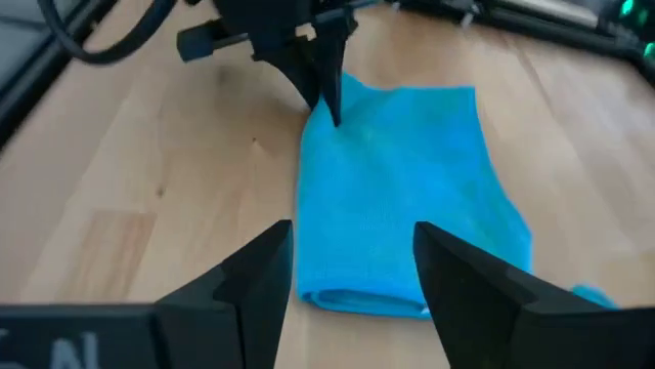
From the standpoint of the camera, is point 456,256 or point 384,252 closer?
point 456,256

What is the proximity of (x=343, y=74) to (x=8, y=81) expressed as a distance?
256 millimetres

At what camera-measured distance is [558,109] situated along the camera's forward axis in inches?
15.18

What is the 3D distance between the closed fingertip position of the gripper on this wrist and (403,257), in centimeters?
11.8

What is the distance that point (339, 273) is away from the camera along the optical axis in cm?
19.9

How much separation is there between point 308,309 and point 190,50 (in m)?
0.20

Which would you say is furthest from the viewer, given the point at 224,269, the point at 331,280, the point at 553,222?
the point at 553,222

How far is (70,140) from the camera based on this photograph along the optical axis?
0.705 ft

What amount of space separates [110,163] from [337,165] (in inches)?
6.00

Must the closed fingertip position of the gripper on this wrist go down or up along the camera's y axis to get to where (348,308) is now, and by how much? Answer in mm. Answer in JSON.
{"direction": "down", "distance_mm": 53}

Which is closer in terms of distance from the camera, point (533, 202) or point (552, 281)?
point (552, 281)

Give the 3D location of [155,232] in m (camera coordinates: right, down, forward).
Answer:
(-0.102, 0.028, 0.193)

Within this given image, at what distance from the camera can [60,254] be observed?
0.17m

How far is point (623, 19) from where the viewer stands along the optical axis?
56.3 cm

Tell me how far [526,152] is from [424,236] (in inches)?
11.16

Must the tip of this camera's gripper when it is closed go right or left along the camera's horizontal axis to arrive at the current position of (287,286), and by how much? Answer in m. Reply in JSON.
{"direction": "left", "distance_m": 0.022}

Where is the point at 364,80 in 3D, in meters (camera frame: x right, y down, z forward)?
(0.035, -0.102, 0.328)

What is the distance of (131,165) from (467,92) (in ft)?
0.99

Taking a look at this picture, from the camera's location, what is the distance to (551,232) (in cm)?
26.8

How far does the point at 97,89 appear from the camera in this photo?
0.804ft

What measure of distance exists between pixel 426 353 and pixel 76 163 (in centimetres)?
24.2

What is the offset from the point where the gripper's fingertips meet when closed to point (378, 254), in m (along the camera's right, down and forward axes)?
(0.021, 0.027, 0.105)

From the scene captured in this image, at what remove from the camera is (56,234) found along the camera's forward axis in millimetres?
180

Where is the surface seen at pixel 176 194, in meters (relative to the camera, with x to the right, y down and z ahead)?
(-0.097, 0.007, 0.211)

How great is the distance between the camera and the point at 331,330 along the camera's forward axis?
18.4 centimetres

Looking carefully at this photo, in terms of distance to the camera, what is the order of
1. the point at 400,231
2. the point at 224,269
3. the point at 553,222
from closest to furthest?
the point at 224,269, the point at 400,231, the point at 553,222

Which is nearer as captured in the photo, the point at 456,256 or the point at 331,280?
the point at 456,256
